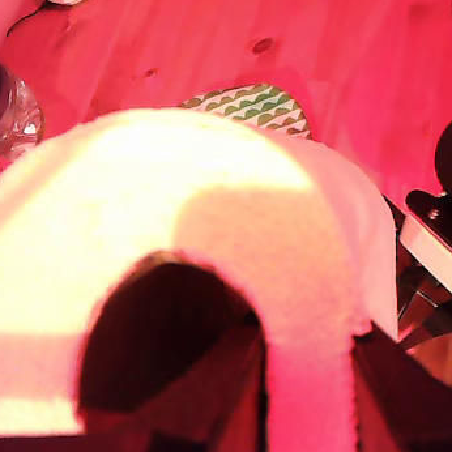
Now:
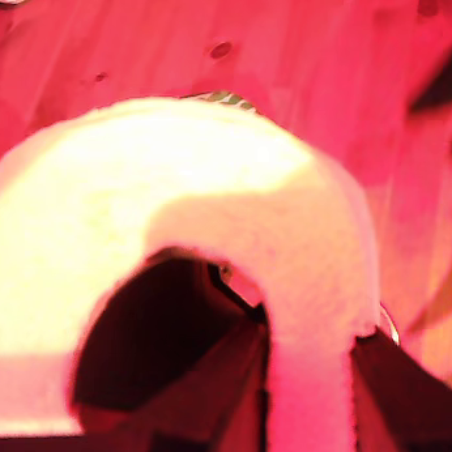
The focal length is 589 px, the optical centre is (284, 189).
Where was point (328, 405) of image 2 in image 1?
moved
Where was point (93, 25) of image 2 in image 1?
[143, 24]
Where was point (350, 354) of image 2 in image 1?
on the gripper
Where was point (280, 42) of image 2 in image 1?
[318, 37]
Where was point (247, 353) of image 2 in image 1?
on the gripper
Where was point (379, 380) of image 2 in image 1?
on the gripper
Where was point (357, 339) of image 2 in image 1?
on the gripper
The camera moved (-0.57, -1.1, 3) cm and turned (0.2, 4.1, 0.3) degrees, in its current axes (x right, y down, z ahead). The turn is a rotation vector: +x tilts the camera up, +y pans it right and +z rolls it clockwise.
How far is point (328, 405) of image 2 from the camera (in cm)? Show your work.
Match in image 1: it moved, so can't triangulate
Depth by eye ~ 11.3 cm
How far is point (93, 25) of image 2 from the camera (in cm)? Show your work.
Match in image 1: (143, 24)
Lens distortion: small
Corrected for the turn = (143, 24) rotated by (-0.2, -4.1, -0.3) degrees = (97, 24)
Disparity in x = 97 - 93 = 4 px, too small to triangulate
Depth by eye ~ 68.5 cm
